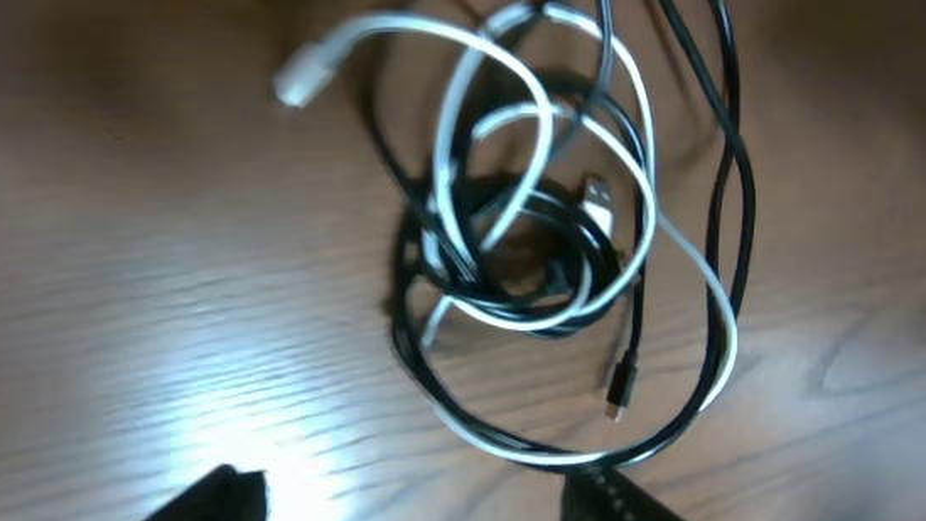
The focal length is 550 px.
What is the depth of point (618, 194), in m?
0.23
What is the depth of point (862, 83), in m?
0.27
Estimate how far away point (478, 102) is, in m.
0.20
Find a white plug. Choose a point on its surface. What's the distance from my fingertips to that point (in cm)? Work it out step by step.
Where the fingertips would meet: at (411, 498), depth ≈ 9.5 cm
White plug: at (306, 75), depth ≈ 17.2 cm
Forward = object depth - fingertip depth = 17.2 - 9.5 = 7.7 cm
Right of the fingertips ≈ -3.4 cm
Down from the fingertips ≈ -10.6 cm
Total distance = √(forward² + right² + down²) = √(7.7² + (-3.4)² + (-10.6)²) = 13.5 cm
